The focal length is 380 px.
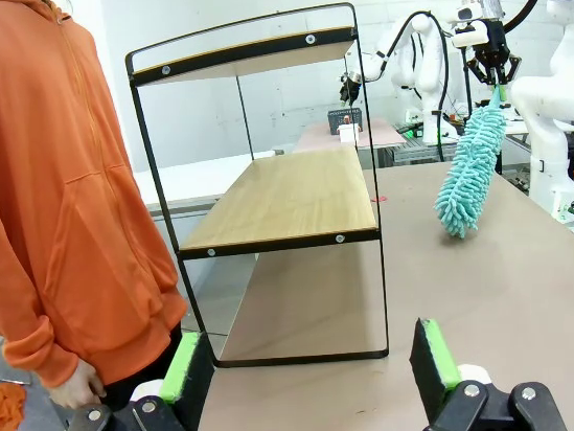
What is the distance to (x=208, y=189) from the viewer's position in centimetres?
122.2

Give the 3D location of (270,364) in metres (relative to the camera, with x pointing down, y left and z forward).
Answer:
(0.173, 0.019, 0.418)

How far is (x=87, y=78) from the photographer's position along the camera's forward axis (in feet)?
1.87

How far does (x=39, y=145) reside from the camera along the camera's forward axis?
453 mm

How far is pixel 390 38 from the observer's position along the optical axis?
1870 millimetres

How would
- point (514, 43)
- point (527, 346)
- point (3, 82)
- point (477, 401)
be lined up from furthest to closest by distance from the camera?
point (514, 43), point (3, 82), point (527, 346), point (477, 401)

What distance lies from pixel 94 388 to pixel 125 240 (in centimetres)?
25.7

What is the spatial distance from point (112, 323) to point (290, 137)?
331.9 centimetres

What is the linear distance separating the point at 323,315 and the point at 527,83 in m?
0.86

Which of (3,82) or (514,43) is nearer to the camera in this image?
(3,82)

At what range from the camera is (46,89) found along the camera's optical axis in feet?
1.50

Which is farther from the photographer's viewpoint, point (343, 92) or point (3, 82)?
point (343, 92)

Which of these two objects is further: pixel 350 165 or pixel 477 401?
pixel 350 165

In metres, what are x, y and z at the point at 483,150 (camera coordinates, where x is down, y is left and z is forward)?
(-0.121, -0.363, 0.630)

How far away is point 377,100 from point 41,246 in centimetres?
315.5

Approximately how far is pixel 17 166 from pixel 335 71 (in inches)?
133.61

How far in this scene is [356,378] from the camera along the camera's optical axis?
1.239 feet

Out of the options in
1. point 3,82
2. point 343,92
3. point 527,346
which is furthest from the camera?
point 343,92

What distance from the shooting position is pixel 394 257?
0.61 m

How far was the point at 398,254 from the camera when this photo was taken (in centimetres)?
61.4

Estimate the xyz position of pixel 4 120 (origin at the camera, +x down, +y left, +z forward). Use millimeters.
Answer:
(-130, 381, 400)

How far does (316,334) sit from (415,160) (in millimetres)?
1758

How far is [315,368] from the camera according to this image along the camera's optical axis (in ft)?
1.32
